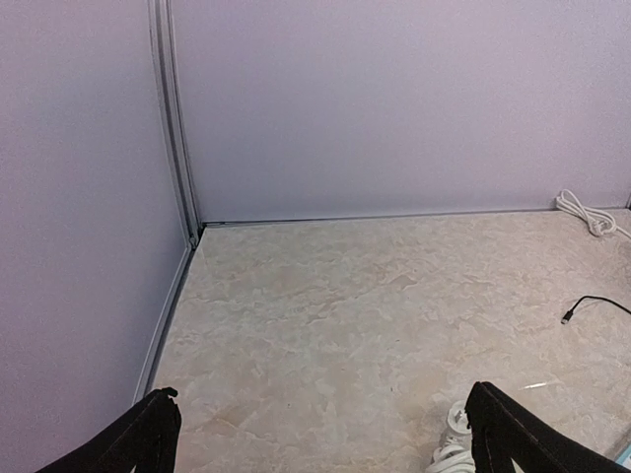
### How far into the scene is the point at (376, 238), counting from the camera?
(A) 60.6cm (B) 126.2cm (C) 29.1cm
A

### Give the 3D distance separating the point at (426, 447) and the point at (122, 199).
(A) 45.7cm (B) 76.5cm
A

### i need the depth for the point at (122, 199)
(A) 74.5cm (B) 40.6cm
B

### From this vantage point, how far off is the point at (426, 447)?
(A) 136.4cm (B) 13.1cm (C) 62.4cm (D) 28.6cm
D

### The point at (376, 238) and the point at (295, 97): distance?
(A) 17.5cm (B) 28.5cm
B

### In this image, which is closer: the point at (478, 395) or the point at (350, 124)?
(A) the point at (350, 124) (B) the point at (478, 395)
B

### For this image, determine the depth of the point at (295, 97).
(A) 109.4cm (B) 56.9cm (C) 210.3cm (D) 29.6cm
B

